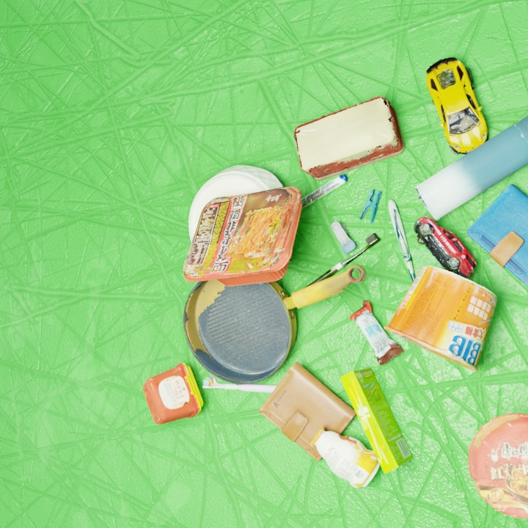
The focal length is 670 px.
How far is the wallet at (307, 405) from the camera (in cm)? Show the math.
Edges: (280, 381), (341, 432)
Actual size ≈ 13.0 cm
Size in the image = √((341 - 280)² + (432 - 381)²) = 80 px
Distance = focal length × actual size / size in the image = 670 × 13.0 / 80 = 108.9 cm
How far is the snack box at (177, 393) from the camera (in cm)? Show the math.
Edges: (173, 367), (191, 417)
Actual size ≈ 9.1 cm
Size in the image = √((191 - 173)² + (417 - 367)²) = 53 px
Distance = focal length × actual size / size in the image = 670 × 9.1 / 53 = 115.0 cm
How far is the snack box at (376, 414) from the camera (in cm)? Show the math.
Edges: (354, 371), (398, 467)
Actual size ≈ 16.3 cm
Size in the image = √((398 - 354)² + (467 - 371)²) = 106 px
Distance = focal length × actual size / size in the image = 670 × 16.3 / 106 = 103.0 cm
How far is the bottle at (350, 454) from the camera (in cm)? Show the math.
Edges: (316, 436), (374, 475)
Actual size ≈ 11.0 cm
Size in the image = √((374 - 316)² + (475 - 436)²) = 70 px
Distance = focal length × actual size / size in the image = 670 × 11.0 / 70 = 105.3 cm
